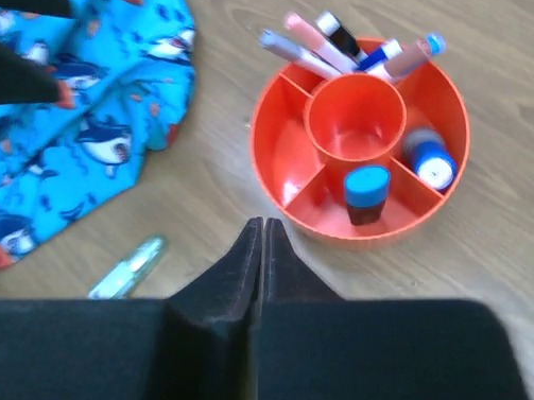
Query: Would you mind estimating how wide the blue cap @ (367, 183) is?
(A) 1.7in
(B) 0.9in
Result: (B) 0.9in
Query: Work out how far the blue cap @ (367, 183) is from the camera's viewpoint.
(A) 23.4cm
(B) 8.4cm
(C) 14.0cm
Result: (A) 23.4cm
